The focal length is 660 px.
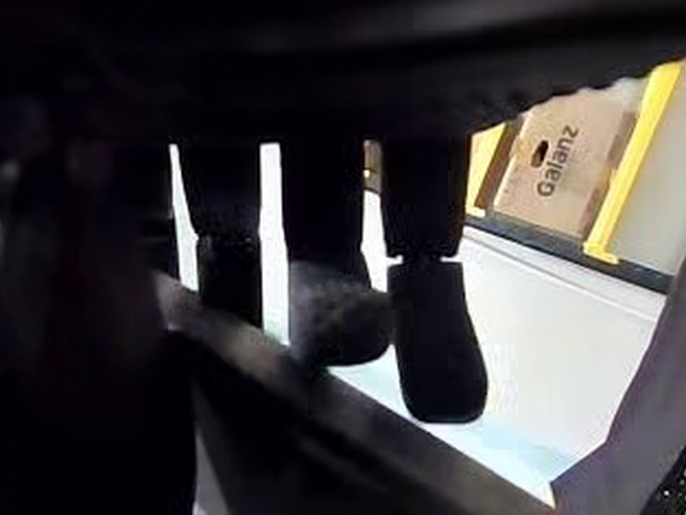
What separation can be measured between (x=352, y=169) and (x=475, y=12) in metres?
0.05

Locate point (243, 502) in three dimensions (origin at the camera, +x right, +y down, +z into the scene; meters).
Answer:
(-0.011, 0.029, 0.076)

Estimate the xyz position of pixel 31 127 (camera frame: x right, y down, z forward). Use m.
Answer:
(-0.029, -0.012, 0.059)

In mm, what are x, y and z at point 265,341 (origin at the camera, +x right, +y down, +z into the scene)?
(-10, 11, 87)

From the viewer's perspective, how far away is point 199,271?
12.0cm

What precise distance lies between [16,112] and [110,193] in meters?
0.01

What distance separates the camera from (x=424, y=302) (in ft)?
0.41

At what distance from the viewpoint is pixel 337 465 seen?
7.3cm

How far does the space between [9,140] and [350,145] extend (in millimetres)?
61

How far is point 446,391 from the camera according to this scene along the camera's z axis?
12.4cm

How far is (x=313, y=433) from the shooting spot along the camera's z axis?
0.246 feet

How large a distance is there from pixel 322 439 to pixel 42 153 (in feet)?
0.14

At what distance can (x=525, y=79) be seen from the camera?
0.228 ft

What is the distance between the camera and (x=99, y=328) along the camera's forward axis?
64 mm

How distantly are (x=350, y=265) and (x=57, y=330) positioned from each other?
0.218 ft

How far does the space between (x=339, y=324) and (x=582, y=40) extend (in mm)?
60

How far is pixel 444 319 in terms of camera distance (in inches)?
4.96

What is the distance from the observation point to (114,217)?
6.7 centimetres
